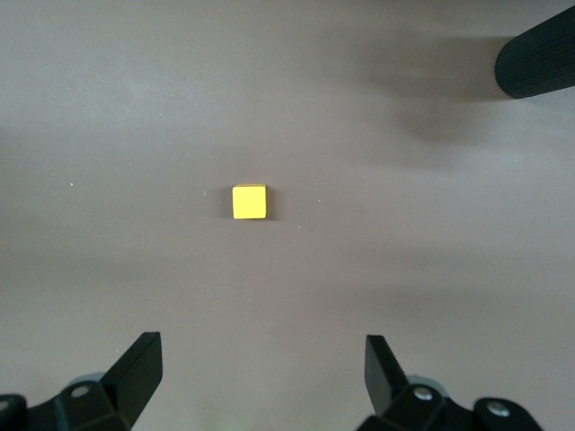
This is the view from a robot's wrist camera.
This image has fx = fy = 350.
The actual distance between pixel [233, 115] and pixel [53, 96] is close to 0.289 meters.
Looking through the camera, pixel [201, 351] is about 0.630 meters away.
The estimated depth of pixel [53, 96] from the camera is 0.552 meters.
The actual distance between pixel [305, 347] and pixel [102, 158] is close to 0.478 meters.
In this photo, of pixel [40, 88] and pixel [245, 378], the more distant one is pixel [245, 378].
